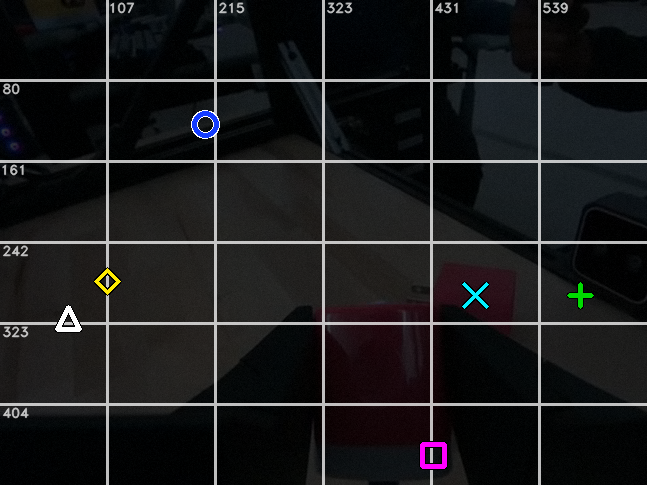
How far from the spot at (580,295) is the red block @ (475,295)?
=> 0.076 m
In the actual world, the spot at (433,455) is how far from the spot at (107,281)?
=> 0.312 m
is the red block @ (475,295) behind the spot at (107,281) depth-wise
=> no
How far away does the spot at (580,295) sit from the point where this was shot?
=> 0.237 m
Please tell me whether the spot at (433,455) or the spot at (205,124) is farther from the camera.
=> the spot at (205,124)
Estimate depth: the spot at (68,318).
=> 0.302 m
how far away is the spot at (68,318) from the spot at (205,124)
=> 0.348 m
